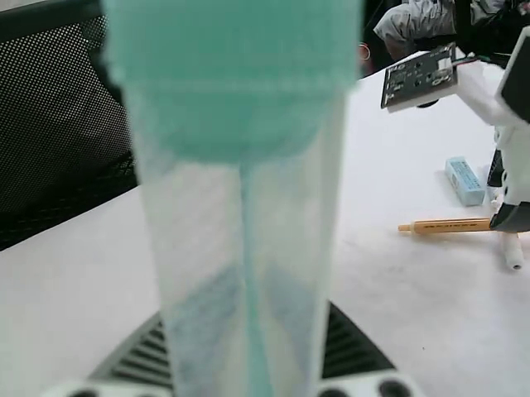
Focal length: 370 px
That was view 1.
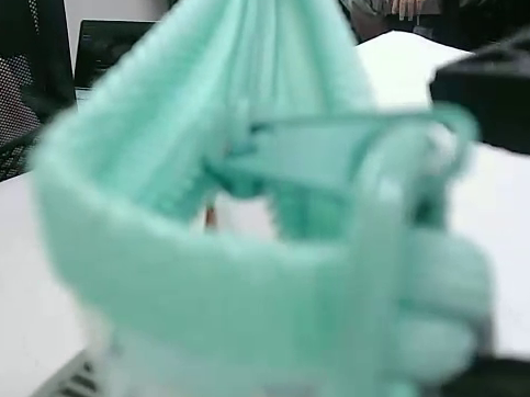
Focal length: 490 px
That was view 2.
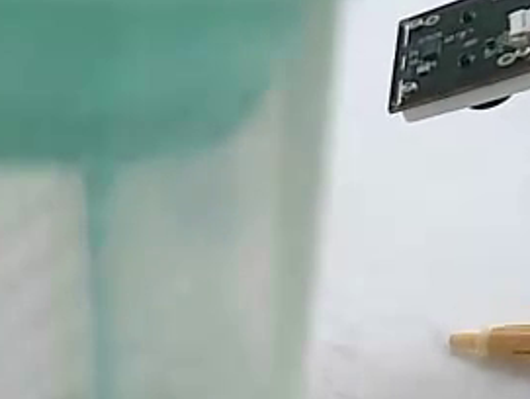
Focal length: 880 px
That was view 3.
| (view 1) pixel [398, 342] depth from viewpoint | 0.24 metres |
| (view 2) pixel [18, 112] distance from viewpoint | 0.56 metres |
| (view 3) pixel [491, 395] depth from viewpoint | 0.32 metres |
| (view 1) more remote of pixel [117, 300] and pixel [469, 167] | pixel [469, 167] |
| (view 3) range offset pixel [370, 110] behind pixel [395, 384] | 0.15 metres |
